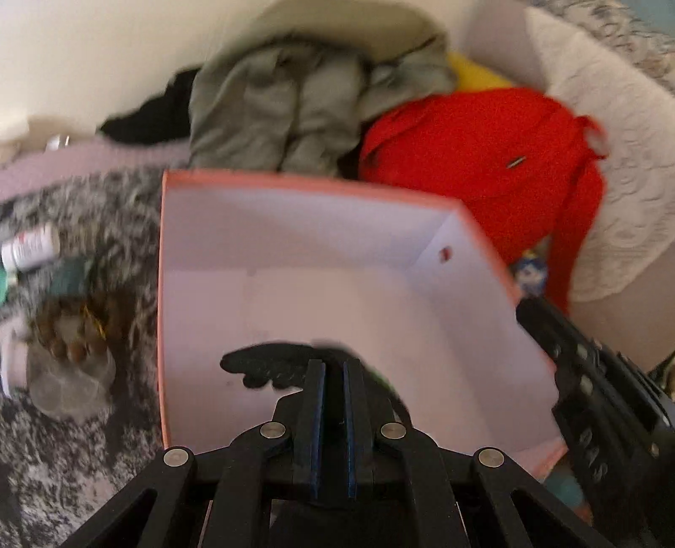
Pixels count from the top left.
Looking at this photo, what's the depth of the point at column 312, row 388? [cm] 8.7cm
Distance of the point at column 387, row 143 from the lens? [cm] 43.4cm
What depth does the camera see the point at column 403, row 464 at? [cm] 6.0cm
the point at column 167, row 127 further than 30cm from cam yes
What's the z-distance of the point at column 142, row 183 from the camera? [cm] 37.3cm
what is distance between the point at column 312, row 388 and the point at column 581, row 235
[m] 0.565m
